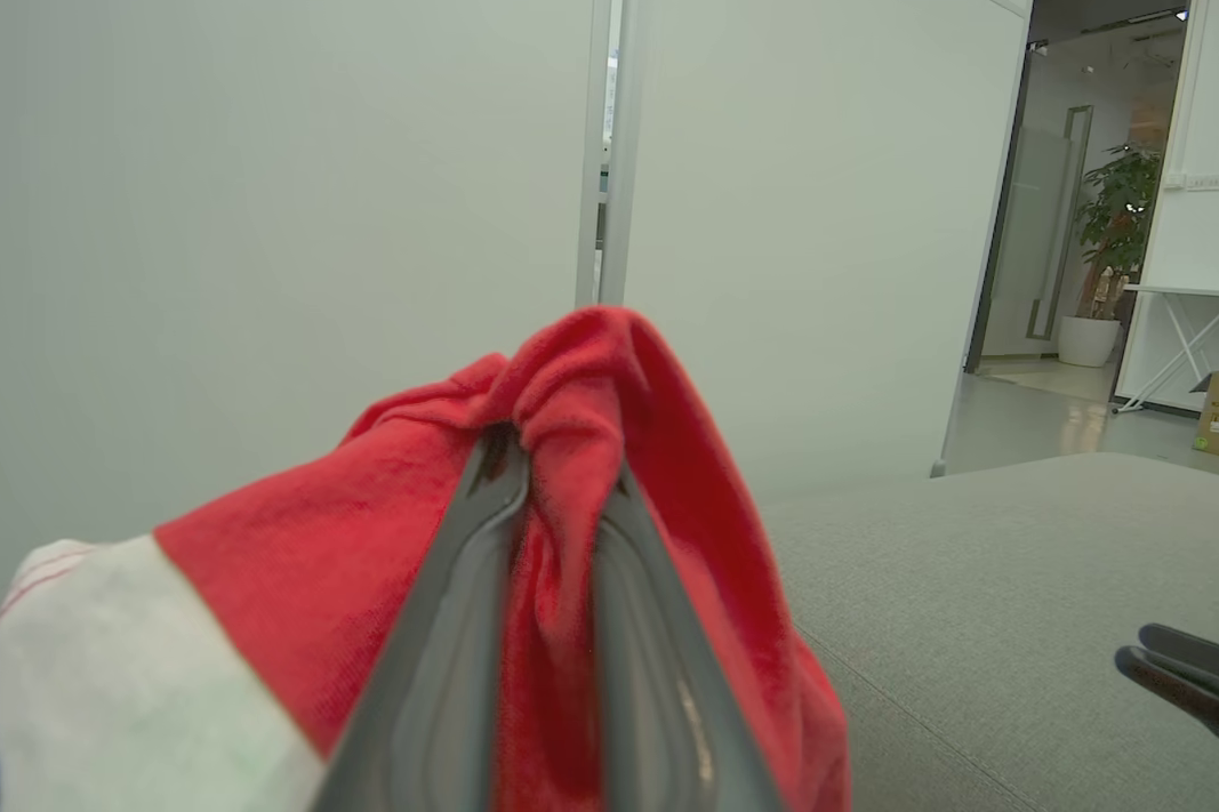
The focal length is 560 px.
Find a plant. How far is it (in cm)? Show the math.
Pixel: (1112, 240)
Edges: (1092, 318), (1129, 145)
Apparent size = √((1129 − 1092)² + (318 − 145)²) = 177 px
True size ≈ 130.9 cm
Depth = focal length × true size ÷ apparent size = 560 × 130.9 ÷ 177 = 414.1 cm
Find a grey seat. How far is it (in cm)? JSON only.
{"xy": [996, 596], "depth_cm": 50.8}
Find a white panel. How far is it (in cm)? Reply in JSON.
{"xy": [209, 340], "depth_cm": 64.0}
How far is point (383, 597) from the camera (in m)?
0.077
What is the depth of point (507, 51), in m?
0.710
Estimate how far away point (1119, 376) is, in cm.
321.7
